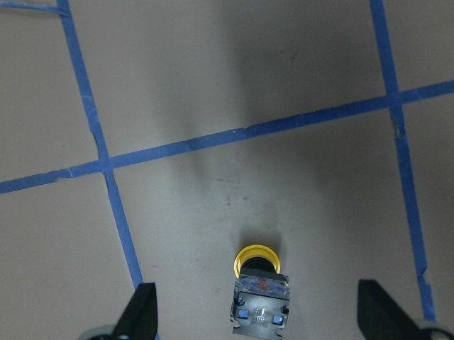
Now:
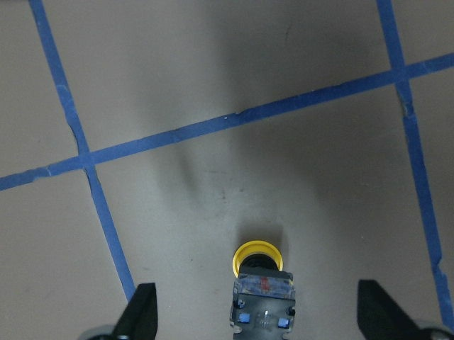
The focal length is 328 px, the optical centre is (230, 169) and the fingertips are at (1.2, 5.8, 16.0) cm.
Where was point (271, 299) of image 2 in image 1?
[268, 297]
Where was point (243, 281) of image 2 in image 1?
[244, 281]
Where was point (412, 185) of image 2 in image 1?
[402, 200]
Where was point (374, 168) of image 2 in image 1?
[368, 184]
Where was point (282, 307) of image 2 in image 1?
[278, 305]
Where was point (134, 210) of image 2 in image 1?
[147, 211]
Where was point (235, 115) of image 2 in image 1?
[242, 129]
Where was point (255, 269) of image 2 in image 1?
[254, 271]
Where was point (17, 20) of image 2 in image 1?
[48, 35]
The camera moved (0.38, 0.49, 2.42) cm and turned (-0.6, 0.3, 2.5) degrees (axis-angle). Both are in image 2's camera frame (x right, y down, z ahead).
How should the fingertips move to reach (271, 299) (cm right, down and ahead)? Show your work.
Same point in image 1: (268, 297)
Lens distortion: small
Corrected for the turn = (268, 297) rotated by (0.6, -0.3, -2.5) degrees = (272, 291)
Shift in y = 291 - 299 = -8 px, too small to triangulate
Depth by eye ≈ 18.6 cm
Right of the camera = (x - centre x) · depth / focal length = (271 - 230) · 18.6 / 328 = 2.3 cm
Down from the camera = (y - centre y) · depth / focal length = (299 - 169) · 18.6 / 328 = 7.4 cm
Offset = (right, down, depth) - fingertips = (2.3, 7.4, 18.6) - (1.2, 5.8, 16.0) = (1.1, 1.6, 2.6) cm
Between the fingers? no
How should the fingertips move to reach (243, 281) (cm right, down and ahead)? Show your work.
Same point in image 1: (244, 281)
Lens distortion: small
Corrected for the turn = (244, 281) rotated by (0.6, -0.3, -2.5) degrees = (247, 276)
Shift in y = 276 - 281 = -5 px, too small to triangulate
Depth by eye ≈ 19.7 cm
Right of the camera = (x - centre x) · depth / focal length = (243 - 230) · 19.7 / 328 = 0.8 cm
Down from the camera = (y - centre y) · depth / focal length = (281 - 169) · 19.7 / 328 = 6.7 cm
Offset = (right, down, depth) - fingertips = (0.8, 6.7, 19.7) - (1.2, 5.8, 16.0) = (-0.4, 0.9, 3.7) cm
Between the fingers? no
